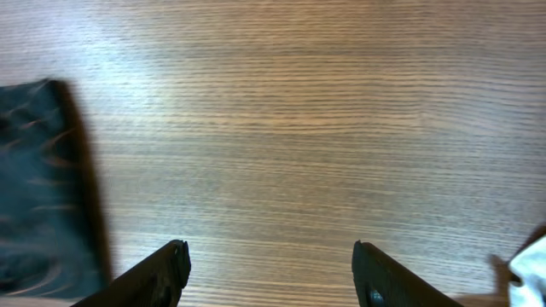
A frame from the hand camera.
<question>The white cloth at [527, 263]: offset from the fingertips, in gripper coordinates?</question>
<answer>right by 17.9 cm, down by 7.9 cm and forward by 7.2 cm</answer>
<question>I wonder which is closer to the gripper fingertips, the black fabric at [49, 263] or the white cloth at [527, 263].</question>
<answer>the white cloth</answer>
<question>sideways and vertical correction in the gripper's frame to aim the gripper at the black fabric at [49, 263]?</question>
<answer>left by 19.2 cm and down by 11.4 cm</answer>
